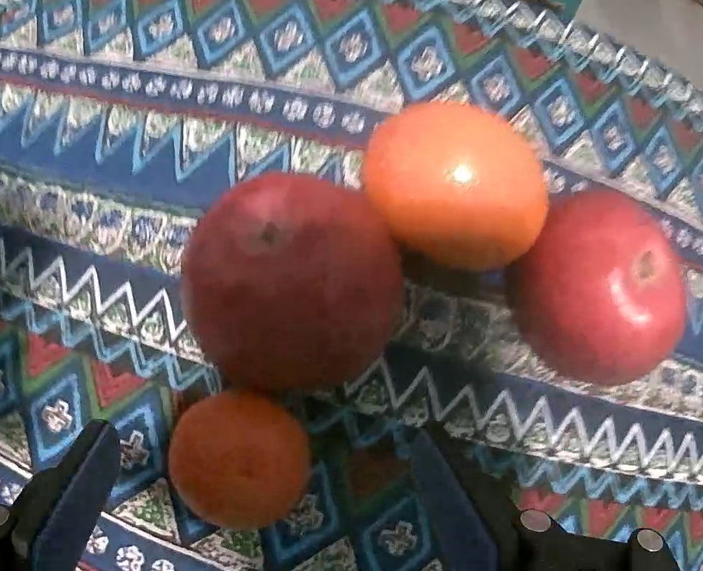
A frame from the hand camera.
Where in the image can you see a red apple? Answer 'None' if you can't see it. (599, 287)
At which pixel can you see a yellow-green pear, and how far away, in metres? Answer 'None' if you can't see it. None
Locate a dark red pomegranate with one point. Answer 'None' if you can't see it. (291, 280)
